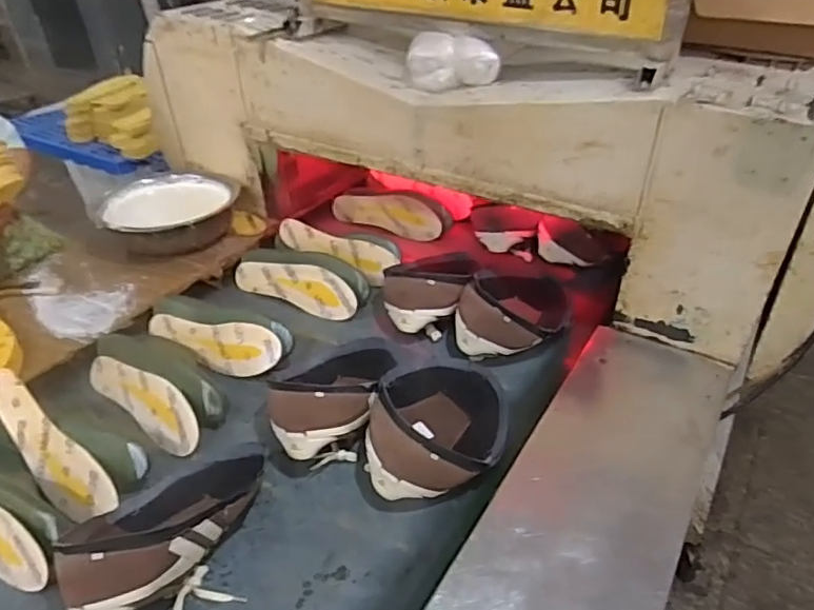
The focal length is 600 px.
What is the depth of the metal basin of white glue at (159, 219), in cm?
124.2
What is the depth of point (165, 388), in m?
0.91
